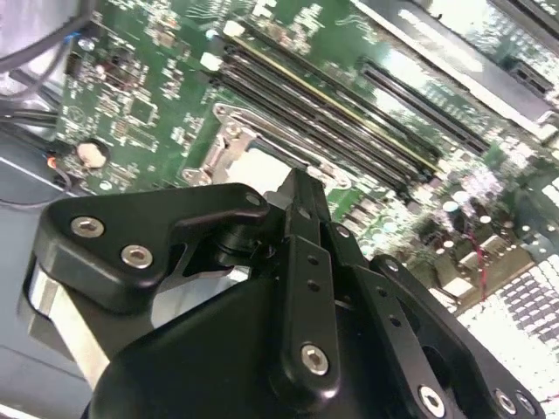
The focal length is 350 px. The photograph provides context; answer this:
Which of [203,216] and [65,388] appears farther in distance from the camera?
[65,388]

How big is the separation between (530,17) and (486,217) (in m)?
0.117

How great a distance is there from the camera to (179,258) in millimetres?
94

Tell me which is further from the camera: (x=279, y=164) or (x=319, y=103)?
(x=279, y=164)

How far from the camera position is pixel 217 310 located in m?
0.073

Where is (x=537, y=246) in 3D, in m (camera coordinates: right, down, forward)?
(0.163, 0.024, 0.215)

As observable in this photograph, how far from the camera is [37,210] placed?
24.2 cm

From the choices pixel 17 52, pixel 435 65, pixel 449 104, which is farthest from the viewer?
pixel 449 104

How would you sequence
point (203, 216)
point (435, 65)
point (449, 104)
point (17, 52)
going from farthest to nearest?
point (449, 104) → point (17, 52) → point (435, 65) → point (203, 216)

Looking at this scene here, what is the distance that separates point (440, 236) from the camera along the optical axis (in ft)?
0.799

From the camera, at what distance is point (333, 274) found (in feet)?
0.353

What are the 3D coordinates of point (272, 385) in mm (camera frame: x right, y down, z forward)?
(-1, 32, 62)

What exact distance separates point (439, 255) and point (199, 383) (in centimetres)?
24.8

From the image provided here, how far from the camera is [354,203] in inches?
9.70

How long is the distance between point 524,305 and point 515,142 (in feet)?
0.325

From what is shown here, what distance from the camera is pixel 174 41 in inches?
7.91

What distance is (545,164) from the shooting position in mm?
213

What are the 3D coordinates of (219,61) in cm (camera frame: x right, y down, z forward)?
(-3.2, -8.0, 18.8)

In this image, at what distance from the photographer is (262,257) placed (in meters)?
0.114

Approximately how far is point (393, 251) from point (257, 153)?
0.429 ft

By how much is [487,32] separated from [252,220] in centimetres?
16.8

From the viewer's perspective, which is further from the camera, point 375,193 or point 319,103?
point 375,193

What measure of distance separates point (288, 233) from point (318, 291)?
27 millimetres
